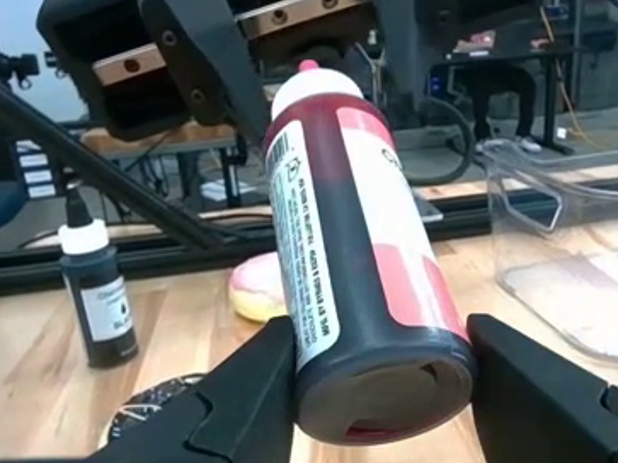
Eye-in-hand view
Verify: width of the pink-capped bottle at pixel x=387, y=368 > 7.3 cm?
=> no
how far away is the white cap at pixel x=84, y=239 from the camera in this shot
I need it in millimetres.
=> approximately 338 mm
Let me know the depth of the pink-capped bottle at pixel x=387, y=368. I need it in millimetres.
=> approximately 87 mm
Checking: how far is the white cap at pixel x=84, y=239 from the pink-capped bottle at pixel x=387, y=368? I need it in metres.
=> approximately 0.302 m
